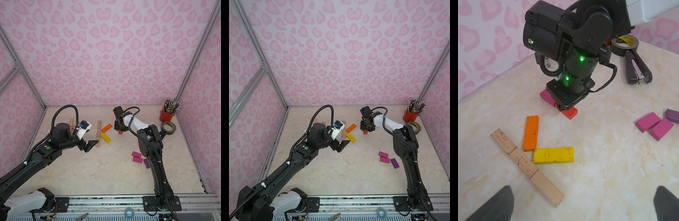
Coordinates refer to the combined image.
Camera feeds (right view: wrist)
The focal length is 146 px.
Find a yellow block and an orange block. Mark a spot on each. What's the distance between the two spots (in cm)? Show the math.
Yellow block: pixel (552, 155), depth: about 33.0 cm
Orange block: pixel (531, 133), depth: about 36.2 cm
Offset across the image: about 7.2 cm
Depth offset = 36.2 - 33.0 = 3.2 cm
Distance = sqrt(offset across the image^2 + depth offset^2) = sqrt(7.2^2 + 3.2^2) = 7.9 cm
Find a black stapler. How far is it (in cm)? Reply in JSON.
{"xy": [637, 68], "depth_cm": 48.5}
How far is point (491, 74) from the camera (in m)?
0.510
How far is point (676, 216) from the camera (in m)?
0.073
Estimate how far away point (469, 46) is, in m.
0.426
